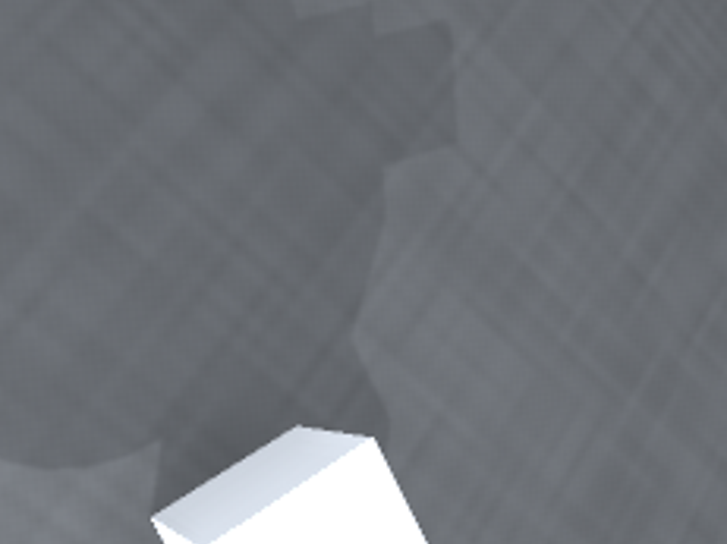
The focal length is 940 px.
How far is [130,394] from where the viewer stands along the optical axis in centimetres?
17.0

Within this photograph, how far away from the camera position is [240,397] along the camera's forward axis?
0.588ft

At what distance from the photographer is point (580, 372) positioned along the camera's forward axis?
0.709 feet

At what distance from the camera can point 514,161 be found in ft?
0.70

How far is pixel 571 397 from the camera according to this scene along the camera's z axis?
0.21 metres
